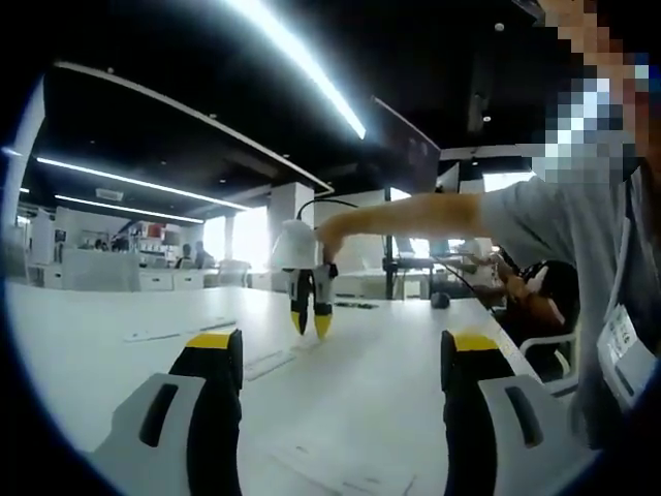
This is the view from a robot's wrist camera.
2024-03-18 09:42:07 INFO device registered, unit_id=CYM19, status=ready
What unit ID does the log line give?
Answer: The unit ID is CYM19.
depth of the point at <346, 430>
Measure in centimetres.
Answer: 13.9 centimetres.
Answer this for the image: the point @ <265, 363> closer to the camera than the strip @ <170, 333>? True or false?
Answer: True.
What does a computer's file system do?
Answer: It organizes how files are stored, named and found on a storage device.
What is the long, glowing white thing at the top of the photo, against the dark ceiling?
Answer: A ceiling light
I'd like to know the distance between the point @ <265, 363> and the strip @ <170, 333>. Measure in centimetres.
Answer: 23.7 centimetres.
Compare the depth of the point at <401, 155> and the point at <391, 420>; which is closer to the camera?
Answer: The point at <391, 420>.
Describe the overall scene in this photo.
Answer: A gripper camera looks across a white table in an office with a dark ceiling and long bright lights. A person in a grey shirt reaches in from the right, holding a white device with dark, yellow-tipped fingers over the table. Other people and desks can be seen in the background.
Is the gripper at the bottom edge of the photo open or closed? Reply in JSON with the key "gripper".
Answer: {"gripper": "open"}
